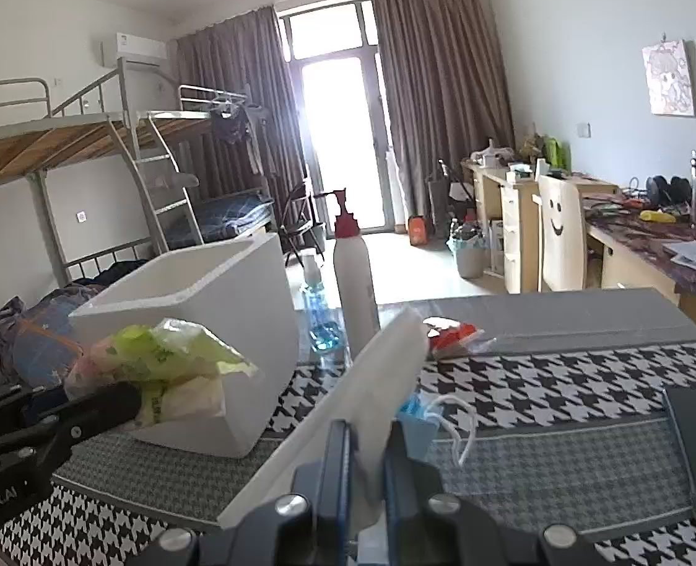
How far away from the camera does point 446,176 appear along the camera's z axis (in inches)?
124.55

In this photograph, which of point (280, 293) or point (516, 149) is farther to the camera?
point (516, 149)

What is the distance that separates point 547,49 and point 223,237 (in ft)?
9.50

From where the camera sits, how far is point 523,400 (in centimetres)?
32.0

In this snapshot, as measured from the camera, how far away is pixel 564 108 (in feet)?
6.53

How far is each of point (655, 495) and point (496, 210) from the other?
2535mm

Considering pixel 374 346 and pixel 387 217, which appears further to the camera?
pixel 387 217

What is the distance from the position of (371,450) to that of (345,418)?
0.044 feet

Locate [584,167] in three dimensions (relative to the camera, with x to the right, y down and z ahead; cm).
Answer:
(138.0, -73.4, 187.0)

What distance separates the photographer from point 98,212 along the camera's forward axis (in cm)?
258.2

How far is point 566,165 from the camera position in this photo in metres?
2.15

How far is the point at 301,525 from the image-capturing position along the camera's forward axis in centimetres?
6.6

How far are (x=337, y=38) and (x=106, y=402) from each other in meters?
4.20

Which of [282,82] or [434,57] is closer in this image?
[434,57]

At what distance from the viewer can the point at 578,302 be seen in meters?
0.48

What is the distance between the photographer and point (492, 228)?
2.44 meters

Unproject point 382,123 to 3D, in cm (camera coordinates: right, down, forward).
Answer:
(34.0, -164.6, 366.1)

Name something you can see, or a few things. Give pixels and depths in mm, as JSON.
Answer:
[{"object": "houndstooth tablecloth", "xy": [580, 382], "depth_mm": 325}, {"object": "white soft packet", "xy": [364, 382], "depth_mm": 119}, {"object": "small blue bottle", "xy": [317, 315], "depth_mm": 459}, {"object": "blue face mask", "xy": [419, 414], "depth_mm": 220}, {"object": "red packet", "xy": [451, 336], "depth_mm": 411}]
